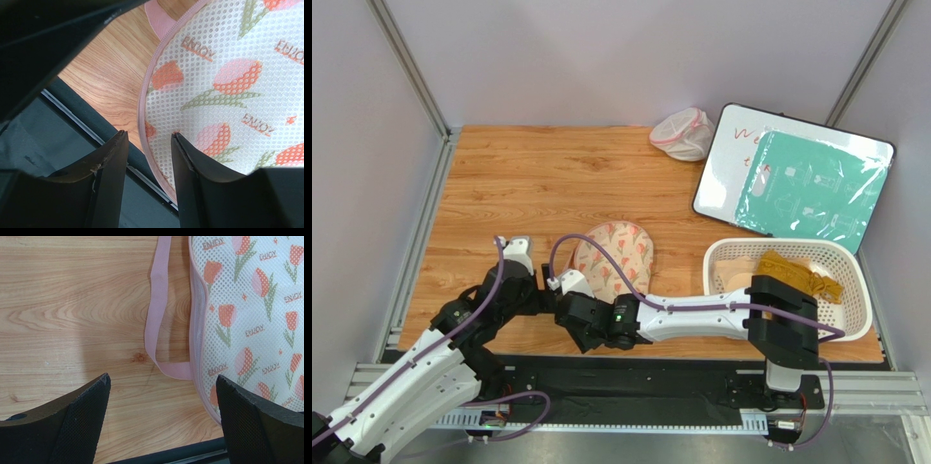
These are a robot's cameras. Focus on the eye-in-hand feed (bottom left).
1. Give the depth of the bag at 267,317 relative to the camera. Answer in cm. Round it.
21 centimeters
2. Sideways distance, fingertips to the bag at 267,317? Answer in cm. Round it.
right: 11 centimeters
